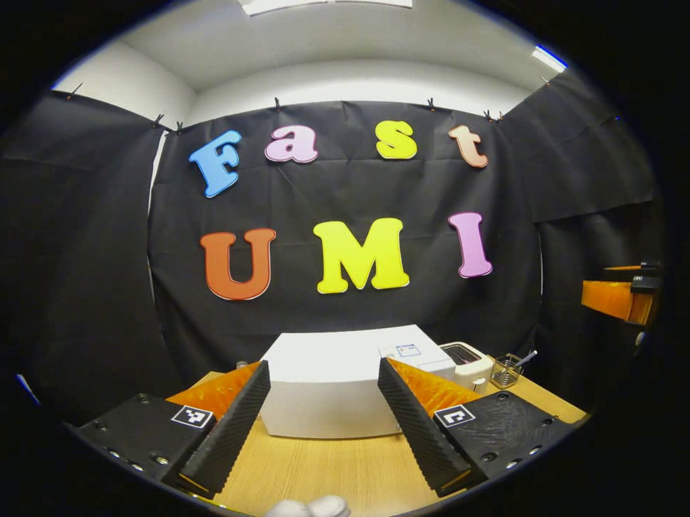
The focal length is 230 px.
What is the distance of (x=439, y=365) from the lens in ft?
1.150

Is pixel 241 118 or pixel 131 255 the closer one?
pixel 131 255

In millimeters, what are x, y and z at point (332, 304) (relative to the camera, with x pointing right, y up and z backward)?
(-43, -183, -795)

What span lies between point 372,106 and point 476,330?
3.984 feet

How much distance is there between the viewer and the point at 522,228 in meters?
0.771

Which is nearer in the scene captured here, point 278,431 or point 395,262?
point 278,431

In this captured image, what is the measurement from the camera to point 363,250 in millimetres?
819

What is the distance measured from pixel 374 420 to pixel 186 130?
4.705 ft

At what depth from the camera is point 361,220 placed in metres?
0.825

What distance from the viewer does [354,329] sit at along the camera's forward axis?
2.601 ft

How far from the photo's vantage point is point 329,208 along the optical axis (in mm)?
817

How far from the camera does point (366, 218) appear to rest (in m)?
0.827

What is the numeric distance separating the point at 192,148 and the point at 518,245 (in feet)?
4.977

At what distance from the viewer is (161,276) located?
27.06 inches

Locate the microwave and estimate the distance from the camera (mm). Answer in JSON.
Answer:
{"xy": [330, 388], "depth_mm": 333}

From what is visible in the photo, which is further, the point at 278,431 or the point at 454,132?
the point at 454,132

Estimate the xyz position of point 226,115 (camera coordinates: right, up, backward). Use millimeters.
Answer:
(-562, 808, -802)

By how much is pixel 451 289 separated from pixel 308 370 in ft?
2.110
